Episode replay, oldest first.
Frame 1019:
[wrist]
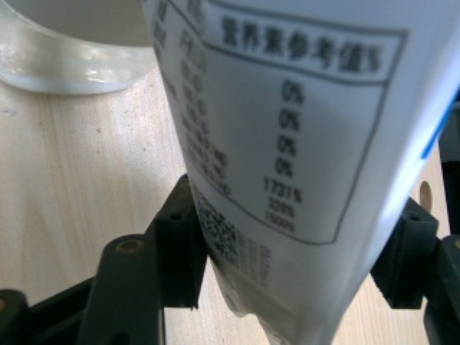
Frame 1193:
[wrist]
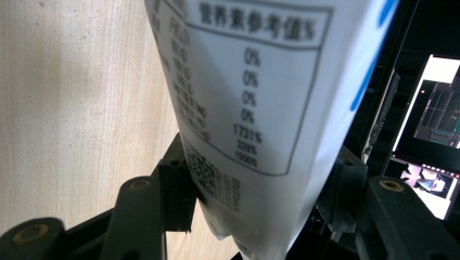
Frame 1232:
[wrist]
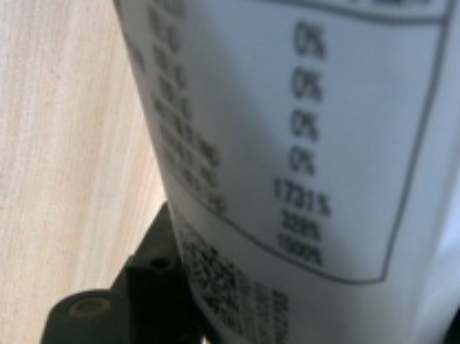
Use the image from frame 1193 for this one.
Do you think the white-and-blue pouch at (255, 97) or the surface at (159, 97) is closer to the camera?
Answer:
the white-and-blue pouch at (255, 97)
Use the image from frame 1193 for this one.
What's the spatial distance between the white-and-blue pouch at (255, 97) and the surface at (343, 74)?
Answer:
about 1.6 cm
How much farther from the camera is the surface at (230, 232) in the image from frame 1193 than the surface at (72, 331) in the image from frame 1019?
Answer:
2.1 cm
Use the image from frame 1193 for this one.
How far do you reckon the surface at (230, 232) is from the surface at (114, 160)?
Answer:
about 14.3 cm
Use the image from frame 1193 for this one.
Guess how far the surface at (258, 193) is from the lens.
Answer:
about 6.3 cm
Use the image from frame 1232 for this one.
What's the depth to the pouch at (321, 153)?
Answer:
about 4.6 cm
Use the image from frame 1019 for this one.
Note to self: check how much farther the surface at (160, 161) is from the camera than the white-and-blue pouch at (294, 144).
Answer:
about 13.7 cm
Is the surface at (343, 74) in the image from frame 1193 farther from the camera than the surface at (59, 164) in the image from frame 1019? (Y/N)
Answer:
N
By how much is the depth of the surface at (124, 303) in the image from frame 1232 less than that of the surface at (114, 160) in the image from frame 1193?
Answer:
11.9 cm
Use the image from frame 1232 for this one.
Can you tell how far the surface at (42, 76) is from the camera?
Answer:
about 18.6 cm
